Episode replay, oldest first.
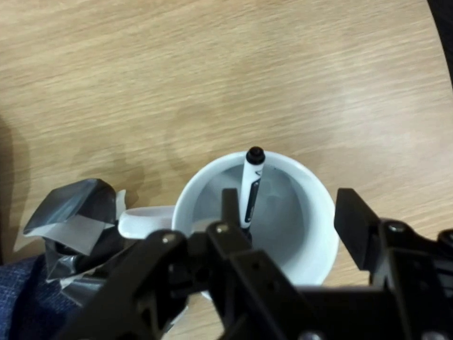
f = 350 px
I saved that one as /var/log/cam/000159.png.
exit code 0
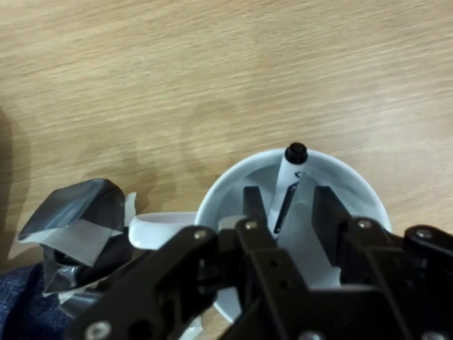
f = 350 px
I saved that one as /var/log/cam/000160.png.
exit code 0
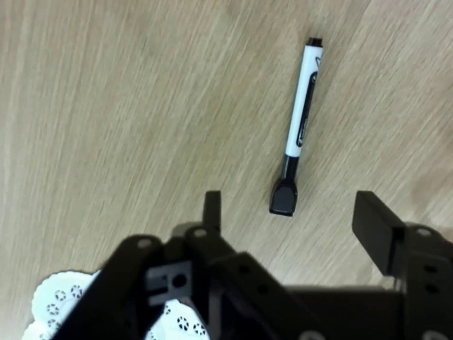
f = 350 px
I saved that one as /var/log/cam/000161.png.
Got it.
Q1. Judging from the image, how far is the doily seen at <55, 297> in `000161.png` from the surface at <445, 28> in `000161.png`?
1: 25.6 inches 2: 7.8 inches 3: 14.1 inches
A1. 3

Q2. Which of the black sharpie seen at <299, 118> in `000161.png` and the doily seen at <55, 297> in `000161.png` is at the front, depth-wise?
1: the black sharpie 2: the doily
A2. 1

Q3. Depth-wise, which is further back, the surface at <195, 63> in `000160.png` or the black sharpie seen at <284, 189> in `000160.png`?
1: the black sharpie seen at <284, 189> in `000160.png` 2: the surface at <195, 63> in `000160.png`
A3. 2

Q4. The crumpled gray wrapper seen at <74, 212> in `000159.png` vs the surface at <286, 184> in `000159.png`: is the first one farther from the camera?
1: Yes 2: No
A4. 2

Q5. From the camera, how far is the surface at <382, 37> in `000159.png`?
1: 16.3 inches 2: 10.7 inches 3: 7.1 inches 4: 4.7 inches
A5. 2

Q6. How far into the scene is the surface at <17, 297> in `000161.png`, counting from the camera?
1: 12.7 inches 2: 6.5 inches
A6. 1

